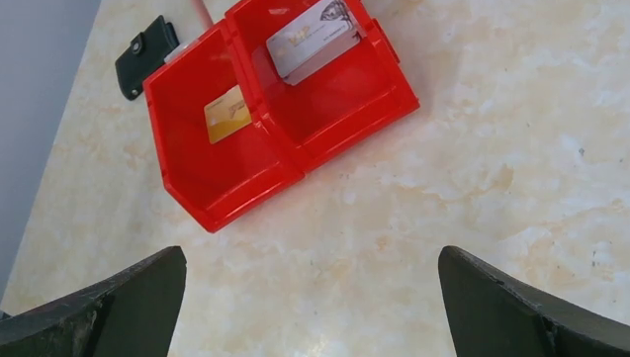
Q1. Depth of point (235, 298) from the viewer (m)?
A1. 0.433 metres.

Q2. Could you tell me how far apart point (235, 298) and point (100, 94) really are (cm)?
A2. 41.7 centimetres.

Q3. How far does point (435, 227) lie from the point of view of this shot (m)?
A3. 0.353 metres.

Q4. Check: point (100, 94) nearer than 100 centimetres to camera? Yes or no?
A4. Yes.

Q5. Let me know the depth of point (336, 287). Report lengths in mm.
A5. 382 millimetres.

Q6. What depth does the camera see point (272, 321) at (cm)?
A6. 40.5 centimetres.

